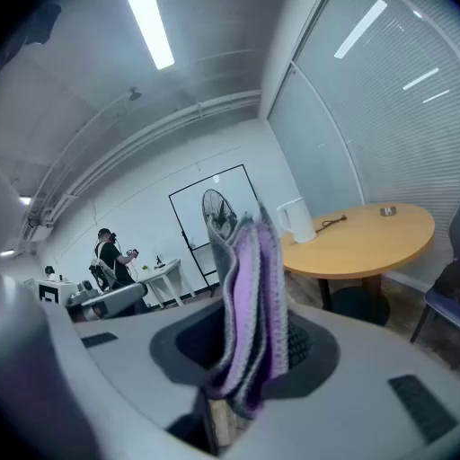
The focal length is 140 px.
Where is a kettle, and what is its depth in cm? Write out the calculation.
Position in the image: (296, 220)
Opposite edges: (282, 227), (310, 216)
Apparent size = √((310 − 282)² + (227 − 216)²) = 30 px
True size ≈ 18.0 cm
Distance from the camera = focal length × true size / apparent size = 140 × 18.0 / 30 = 84.0 cm
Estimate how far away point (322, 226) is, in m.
0.92
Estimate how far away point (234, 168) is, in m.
1.88
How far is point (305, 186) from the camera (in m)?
1.84
